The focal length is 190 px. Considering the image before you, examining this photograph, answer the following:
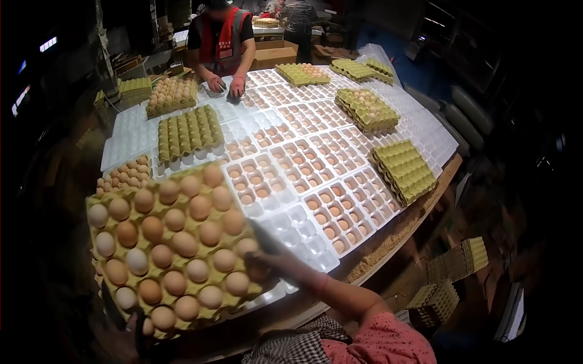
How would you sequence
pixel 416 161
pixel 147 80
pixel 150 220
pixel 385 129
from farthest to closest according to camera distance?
pixel 147 80 > pixel 385 129 > pixel 416 161 > pixel 150 220

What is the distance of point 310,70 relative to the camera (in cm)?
111.1

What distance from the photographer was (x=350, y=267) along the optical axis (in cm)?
65.2

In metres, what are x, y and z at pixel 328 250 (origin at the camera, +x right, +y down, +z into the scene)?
(0.138, 0.216, 0.528)

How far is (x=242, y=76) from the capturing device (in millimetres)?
871

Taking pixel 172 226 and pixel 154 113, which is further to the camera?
pixel 154 113

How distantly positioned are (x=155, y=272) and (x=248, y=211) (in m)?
0.382

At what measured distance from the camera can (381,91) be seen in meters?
1.276

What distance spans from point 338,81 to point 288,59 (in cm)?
109.5

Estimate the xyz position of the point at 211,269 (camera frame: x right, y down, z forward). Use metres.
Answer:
(-0.124, 0.155, 0.277)

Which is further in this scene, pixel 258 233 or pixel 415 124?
pixel 415 124

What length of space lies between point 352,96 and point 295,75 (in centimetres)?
39.9

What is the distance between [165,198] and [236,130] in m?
0.553

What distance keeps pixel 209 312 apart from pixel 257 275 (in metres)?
0.112

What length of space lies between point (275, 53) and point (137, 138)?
1853mm

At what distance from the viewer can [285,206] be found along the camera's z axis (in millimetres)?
582

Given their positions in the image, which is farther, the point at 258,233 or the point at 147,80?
the point at 147,80

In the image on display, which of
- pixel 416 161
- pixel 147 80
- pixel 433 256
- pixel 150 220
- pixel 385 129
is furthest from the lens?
pixel 433 256

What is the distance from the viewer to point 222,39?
0.874m

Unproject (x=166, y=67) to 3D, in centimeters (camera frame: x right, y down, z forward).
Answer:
(-203.8, -195.4, 233.9)

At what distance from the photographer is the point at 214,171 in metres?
0.347

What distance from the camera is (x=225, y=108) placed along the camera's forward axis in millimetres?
860

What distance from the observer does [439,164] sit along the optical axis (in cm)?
86.1
